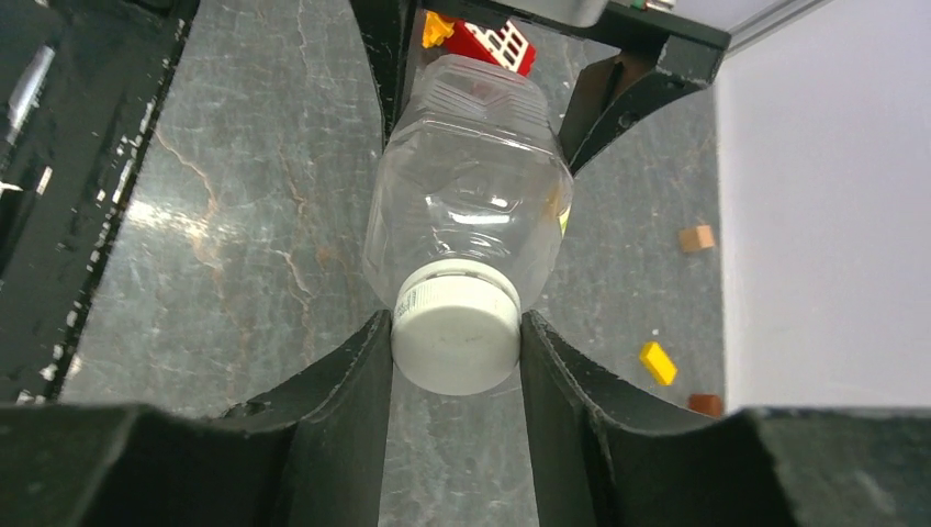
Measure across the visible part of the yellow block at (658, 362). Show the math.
True size ≈ 5.5 cm
Endpoints: (645, 345), (672, 381)
Size in the image = √((672 - 645)² + (381 - 345)²) = 45 px
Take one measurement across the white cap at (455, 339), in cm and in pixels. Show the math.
True size ≈ 4.5 cm
Endpoints: (454, 394), (457, 259)
Size in the image = √((457 - 454)² + (394 - 259)²) = 135 px
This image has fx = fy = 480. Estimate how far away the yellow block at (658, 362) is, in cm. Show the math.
Depth = focal length × true size / size in the image = 480 × 5.5 / 45 = 58.7 cm
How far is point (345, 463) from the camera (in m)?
0.083
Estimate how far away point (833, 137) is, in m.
0.635
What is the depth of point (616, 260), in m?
0.570
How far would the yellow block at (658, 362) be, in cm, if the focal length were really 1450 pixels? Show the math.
Depth = focal length × true size / size in the image = 1450 × 5.5 / 45 = 177.2 cm
